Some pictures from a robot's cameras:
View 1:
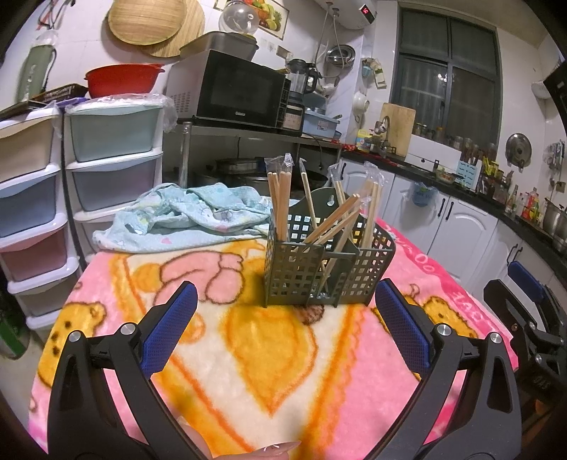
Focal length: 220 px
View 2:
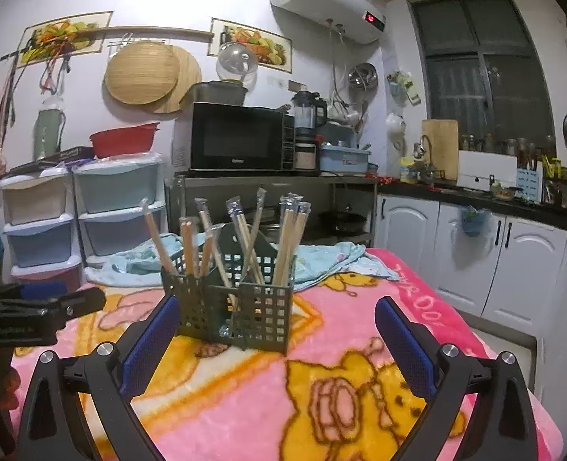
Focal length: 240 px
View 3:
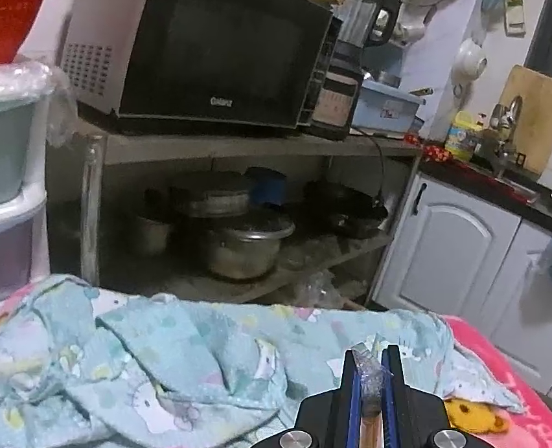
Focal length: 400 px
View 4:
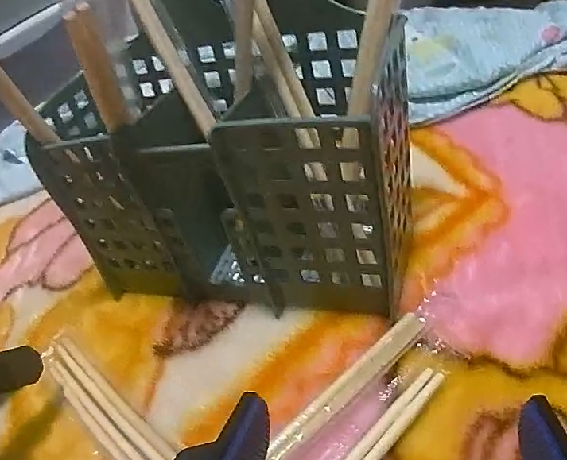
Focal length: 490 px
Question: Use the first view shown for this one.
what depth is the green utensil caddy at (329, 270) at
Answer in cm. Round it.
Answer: 28

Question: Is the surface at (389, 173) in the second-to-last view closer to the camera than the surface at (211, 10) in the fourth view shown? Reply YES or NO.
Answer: NO

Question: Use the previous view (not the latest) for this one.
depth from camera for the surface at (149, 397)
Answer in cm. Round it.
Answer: 38

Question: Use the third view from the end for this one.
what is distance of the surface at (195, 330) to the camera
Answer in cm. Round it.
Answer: 31

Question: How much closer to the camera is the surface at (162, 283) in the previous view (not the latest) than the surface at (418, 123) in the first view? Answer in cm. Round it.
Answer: 71

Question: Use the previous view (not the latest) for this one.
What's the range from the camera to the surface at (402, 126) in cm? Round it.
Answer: 130

